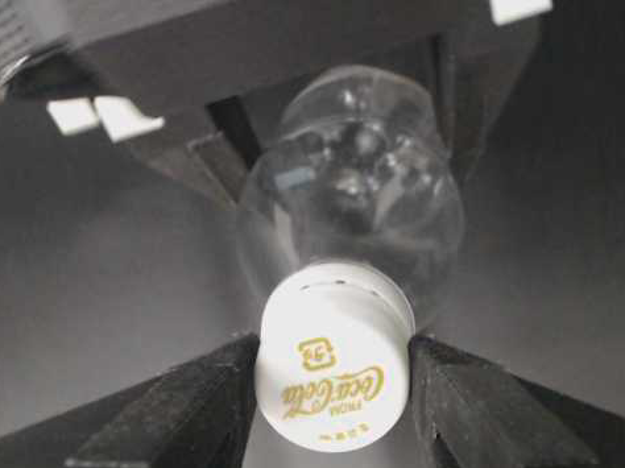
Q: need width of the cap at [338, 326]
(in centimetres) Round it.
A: 3 cm
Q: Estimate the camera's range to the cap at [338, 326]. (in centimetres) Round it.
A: 15 cm
